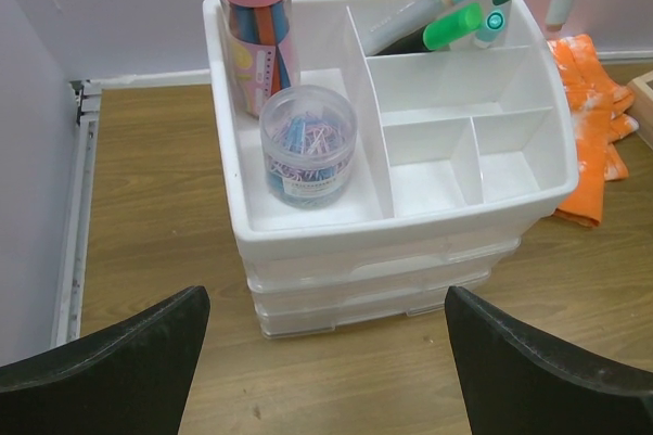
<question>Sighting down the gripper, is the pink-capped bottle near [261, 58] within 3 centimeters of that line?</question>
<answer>No</answer>
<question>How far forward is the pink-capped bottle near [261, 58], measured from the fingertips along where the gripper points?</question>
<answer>Still 17.9 centimeters.</answer>
